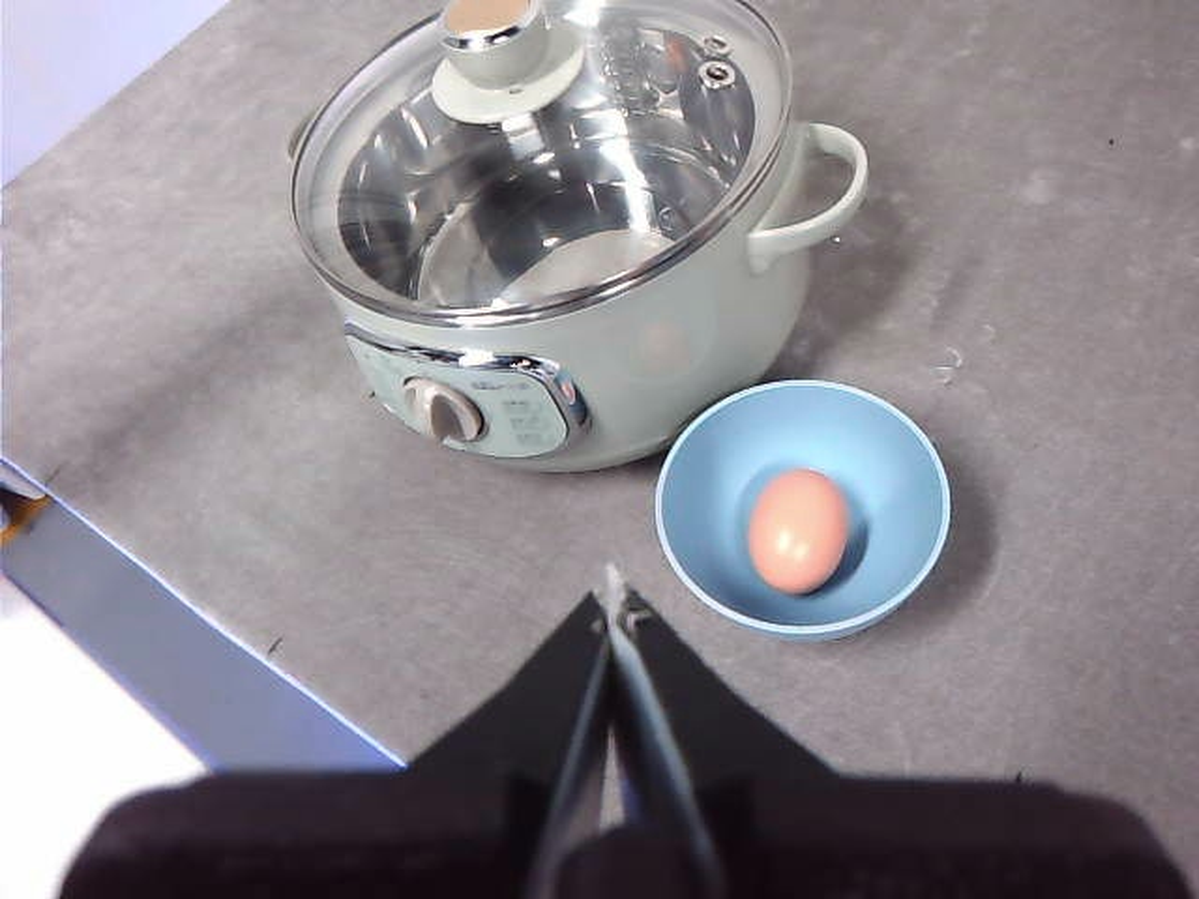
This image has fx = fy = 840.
How wide does the blue plate measure, in m? Roughly is fine.
=> 0.12 m
what is distance of the sage-green steamer to the camera
Use m. Roughly is fine.
=> 0.52 m
How wide does the hand have to open to take the brown egg, in m? Roughly is fine.
=> 0.04 m
